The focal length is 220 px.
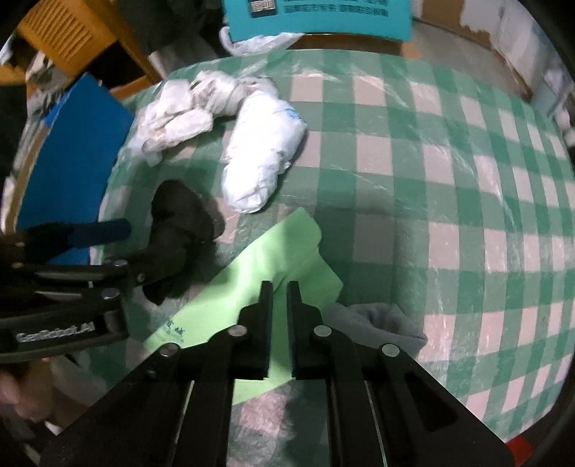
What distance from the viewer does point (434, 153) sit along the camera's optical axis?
0.155m

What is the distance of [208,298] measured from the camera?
17.0 centimetres

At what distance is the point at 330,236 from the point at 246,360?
0.119 metres

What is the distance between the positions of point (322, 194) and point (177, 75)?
261 mm

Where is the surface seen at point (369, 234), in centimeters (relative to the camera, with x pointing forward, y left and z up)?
(15.9, -7.0, -0.1)

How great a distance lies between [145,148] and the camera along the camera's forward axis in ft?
0.614

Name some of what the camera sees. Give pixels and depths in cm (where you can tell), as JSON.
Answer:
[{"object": "blue board", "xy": [72, 161]}, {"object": "grey sock", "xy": [380, 319], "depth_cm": 13.9}, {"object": "worktop", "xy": [449, 161], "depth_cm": 15.0}, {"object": "black sock", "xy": [179, 223], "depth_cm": 16.3}, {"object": "light-green cloth", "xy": [280, 251], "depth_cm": 16.8}]

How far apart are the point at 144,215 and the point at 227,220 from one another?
0.313 feet

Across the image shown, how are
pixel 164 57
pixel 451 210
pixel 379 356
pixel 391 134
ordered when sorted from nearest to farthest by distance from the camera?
pixel 379 356 < pixel 451 210 < pixel 391 134 < pixel 164 57

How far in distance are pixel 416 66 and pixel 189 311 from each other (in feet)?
1.110

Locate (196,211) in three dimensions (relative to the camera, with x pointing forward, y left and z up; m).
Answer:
(0.172, 0.067, 0.017)

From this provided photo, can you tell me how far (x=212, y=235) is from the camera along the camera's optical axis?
181 mm

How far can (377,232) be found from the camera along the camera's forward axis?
0.158 meters

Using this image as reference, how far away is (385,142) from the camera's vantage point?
16.9 centimetres

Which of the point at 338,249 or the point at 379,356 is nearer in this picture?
the point at 379,356

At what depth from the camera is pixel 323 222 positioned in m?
0.169

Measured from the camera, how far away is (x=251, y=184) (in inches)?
6.45

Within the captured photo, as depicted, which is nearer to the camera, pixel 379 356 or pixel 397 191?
pixel 379 356
